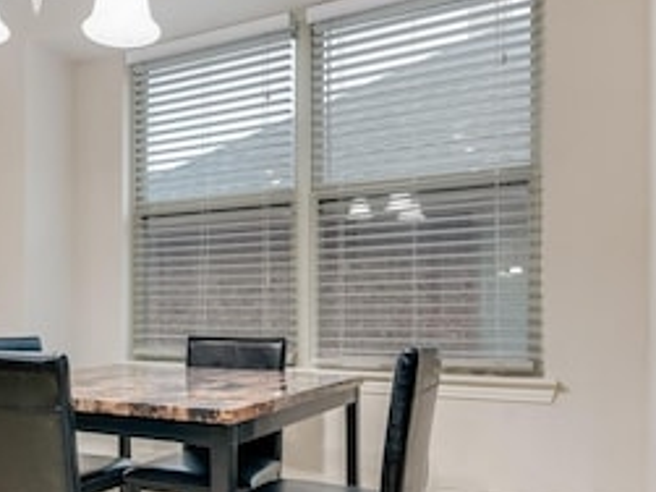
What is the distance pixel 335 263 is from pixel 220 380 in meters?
0.98

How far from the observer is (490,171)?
269 centimetres

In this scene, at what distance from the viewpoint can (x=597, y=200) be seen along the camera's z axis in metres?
2.54

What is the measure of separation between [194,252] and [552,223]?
145 cm

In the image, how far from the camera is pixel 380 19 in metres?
2.90

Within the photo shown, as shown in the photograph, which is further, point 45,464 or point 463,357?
point 463,357

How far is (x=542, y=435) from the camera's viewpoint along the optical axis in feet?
8.21

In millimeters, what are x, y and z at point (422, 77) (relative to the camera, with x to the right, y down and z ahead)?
(313, -610, 2824)

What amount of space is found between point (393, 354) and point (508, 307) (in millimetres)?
439

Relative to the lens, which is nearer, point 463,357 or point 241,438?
point 241,438

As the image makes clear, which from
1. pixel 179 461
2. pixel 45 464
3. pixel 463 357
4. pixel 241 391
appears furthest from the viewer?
pixel 463 357

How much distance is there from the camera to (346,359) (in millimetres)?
2827

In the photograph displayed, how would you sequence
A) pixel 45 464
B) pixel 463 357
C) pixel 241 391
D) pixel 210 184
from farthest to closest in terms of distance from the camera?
1. pixel 210 184
2. pixel 463 357
3. pixel 241 391
4. pixel 45 464

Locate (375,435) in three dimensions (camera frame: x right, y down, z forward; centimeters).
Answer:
(16, 71, 265)

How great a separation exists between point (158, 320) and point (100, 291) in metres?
0.34

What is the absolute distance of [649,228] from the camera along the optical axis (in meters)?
2.46

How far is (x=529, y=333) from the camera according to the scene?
2.59 meters

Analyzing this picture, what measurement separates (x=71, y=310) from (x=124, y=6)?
1877 mm

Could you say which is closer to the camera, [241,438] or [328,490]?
[241,438]

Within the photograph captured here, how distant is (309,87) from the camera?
300 centimetres

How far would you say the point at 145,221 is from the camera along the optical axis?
3276 mm

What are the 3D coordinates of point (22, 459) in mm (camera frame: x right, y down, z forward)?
(-581, 407, 1225)

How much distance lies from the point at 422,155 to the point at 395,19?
538 mm
